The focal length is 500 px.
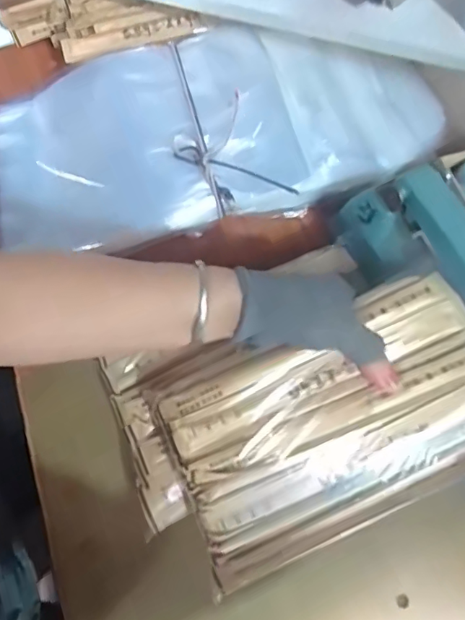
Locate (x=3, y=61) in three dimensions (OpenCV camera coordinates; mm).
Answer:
(-271, -293, 530)

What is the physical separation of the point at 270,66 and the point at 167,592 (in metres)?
0.48

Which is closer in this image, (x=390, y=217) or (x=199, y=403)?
(x=199, y=403)

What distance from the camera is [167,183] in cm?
45.3

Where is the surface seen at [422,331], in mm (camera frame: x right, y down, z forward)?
(136, 12, 379)

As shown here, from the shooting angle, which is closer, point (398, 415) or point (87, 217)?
point (398, 415)

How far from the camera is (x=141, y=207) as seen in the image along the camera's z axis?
0.46 metres

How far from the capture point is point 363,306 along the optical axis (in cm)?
38.4

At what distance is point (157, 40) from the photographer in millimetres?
484

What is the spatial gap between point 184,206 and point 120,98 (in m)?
0.13

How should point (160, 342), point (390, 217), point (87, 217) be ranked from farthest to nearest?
point (87, 217) → point (390, 217) → point (160, 342)

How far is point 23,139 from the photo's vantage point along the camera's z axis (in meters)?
0.48

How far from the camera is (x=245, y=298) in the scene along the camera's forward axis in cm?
34.5

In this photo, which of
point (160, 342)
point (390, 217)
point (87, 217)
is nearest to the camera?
point (160, 342)

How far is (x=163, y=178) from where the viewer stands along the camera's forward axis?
0.45 meters

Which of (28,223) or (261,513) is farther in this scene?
(28,223)

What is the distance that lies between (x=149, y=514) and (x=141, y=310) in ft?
0.54

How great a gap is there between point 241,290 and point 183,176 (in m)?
0.16

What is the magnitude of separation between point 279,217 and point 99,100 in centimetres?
21.6

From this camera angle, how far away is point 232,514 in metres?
0.36

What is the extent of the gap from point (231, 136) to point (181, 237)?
0.11 metres

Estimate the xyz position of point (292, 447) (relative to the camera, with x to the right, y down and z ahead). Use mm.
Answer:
(39, 92, 368)

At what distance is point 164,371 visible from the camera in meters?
0.42
